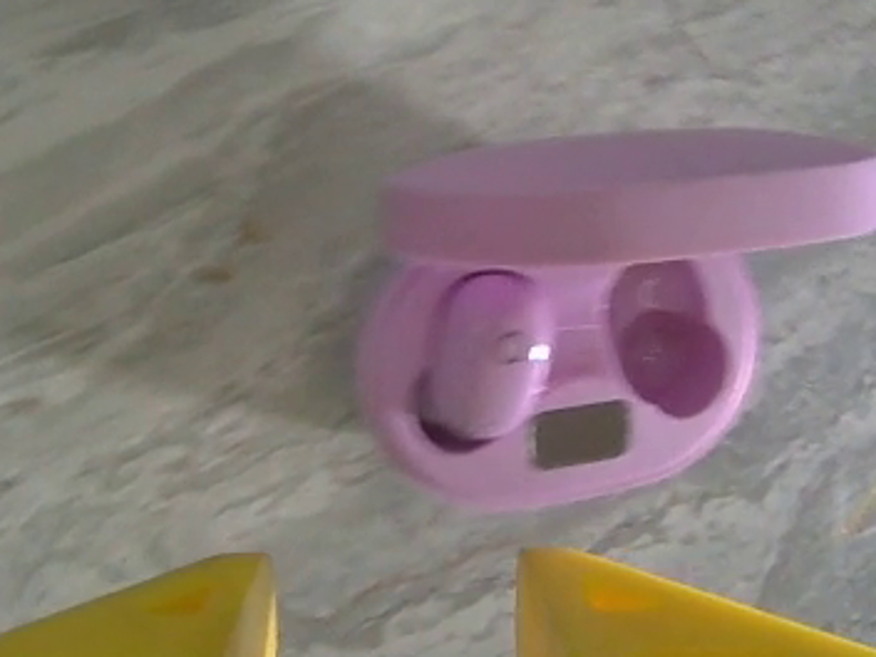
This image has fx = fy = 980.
Along the gripper's forward direction, how far do the fingertips have left to the open pink case @ (562, 430)? Use a full sentence.
The forward offset of the open pink case @ (562, 430) from the gripper's fingertips along the approach axis is 4.0 cm.
In this picture, the open pink case @ (562, 430) is left of the gripper or right? Use a full sentence.
For alignment with the open pink case @ (562, 430), the direction of travel is right.
